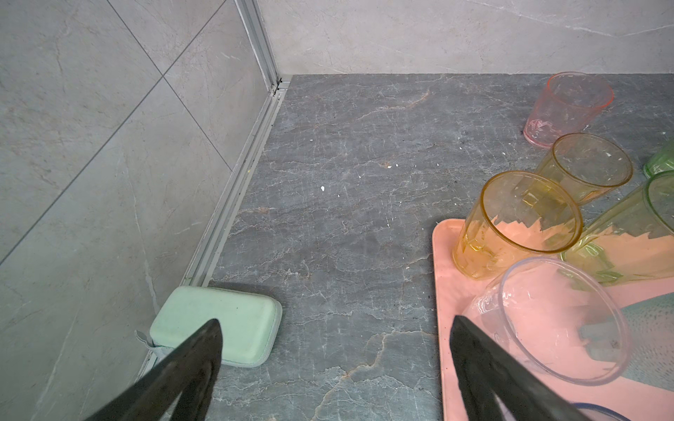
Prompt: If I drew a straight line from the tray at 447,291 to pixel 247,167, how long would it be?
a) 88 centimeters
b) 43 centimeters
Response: b

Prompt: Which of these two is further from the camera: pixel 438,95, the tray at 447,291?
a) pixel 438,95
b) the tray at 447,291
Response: a

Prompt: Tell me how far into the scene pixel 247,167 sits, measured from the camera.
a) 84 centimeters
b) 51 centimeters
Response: b

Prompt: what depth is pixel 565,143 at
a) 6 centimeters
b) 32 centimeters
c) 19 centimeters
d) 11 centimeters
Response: b

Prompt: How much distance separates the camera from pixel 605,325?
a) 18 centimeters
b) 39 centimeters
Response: a

